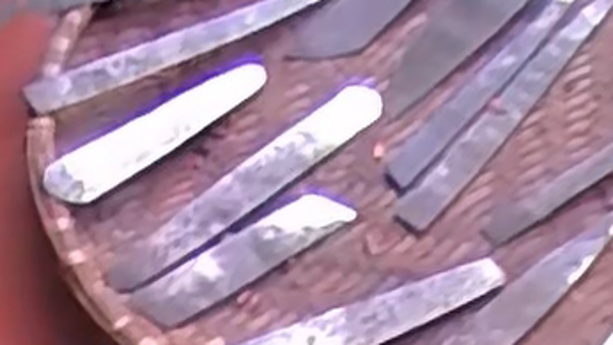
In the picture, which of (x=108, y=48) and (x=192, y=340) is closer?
(x=192, y=340)

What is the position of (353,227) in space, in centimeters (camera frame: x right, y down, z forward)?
(2.1, 2.4, 52.1)

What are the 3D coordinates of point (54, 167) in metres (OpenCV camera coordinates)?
(-0.107, -0.002, 0.490)

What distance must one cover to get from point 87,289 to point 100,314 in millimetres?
12

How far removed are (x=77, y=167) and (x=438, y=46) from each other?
18.9 centimetres

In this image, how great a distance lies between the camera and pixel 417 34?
57.8 cm

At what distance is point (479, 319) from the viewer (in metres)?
0.496

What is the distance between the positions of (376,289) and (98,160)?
0.428 feet

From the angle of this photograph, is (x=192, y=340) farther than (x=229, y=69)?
No

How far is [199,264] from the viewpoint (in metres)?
0.494

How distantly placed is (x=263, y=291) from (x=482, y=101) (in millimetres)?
145

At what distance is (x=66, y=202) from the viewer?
0.493 metres

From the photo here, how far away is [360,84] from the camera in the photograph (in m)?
0.562

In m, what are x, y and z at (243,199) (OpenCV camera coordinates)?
(-0.028, 0.012, 0.518)

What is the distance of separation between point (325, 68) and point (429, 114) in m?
0.057

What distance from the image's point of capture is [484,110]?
556 mm

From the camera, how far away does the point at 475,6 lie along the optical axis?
1.925ft

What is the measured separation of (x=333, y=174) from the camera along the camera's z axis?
53.8cm

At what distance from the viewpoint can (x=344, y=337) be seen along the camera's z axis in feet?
1.588

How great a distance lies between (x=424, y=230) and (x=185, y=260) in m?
0.107
